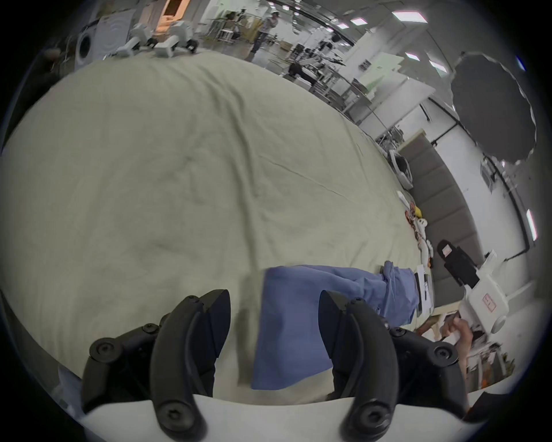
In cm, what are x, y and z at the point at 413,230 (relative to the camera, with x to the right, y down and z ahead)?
(67.3, 4.2, 61.2)

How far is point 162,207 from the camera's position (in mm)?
149

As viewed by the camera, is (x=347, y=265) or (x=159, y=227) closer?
(x=159, y=227)

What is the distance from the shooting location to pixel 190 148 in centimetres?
19.6

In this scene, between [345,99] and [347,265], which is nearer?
[347,265]

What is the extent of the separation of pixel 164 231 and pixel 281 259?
13.9 centimetres

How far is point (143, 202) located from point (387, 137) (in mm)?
5227

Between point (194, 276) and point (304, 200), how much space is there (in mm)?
200

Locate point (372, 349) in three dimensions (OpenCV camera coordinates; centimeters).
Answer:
(3.9, 5.1, 4.4)

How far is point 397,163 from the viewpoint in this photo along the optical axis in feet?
2.869

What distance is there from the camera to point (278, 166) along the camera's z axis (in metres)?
0.271

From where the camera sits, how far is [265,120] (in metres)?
0.324

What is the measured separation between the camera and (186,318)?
6.3 cm

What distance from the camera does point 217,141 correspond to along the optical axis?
8.91 inches

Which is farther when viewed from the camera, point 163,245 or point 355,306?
point 163,245

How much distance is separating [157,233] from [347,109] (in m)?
4.658

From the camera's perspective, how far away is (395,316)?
0.787 feet

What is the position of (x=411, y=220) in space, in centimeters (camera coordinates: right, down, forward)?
(65.1, -0.7, 61.1)

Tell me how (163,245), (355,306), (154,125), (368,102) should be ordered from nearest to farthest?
1. (355,306)
2. (163,245)
3. (154,125)
4. (368,102)

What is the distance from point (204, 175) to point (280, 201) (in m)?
0.112

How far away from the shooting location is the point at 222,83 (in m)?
0.330

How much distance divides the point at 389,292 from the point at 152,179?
414mm

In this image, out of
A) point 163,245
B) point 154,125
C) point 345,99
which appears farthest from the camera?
point 345,99
